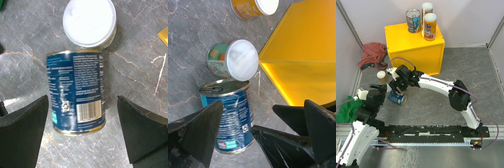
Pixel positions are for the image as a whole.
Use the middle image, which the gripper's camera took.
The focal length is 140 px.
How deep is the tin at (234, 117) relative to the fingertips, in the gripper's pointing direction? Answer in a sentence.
To be level with the tin at (234, 117), the gripper must still advance 1.9cm.
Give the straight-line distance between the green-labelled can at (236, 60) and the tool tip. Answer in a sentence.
The straight-line distance between the gripper tips and the green-labelled can at (236, 60) is 9.9cm.
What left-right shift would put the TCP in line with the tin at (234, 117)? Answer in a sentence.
The lateral shift required before the jaws line up with the tin at (234, 117) is 4.5cm to the left.
